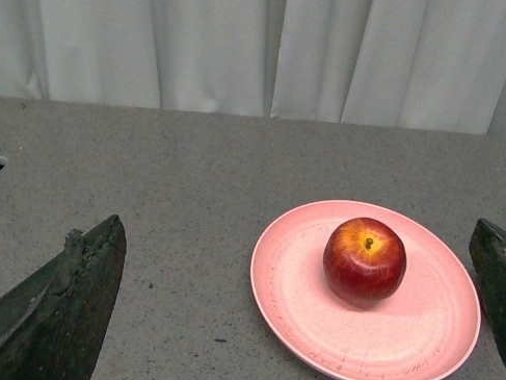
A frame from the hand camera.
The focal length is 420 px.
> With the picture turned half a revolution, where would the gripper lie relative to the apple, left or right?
right
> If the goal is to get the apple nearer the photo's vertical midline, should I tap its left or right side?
right
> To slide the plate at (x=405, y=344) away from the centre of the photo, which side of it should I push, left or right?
left
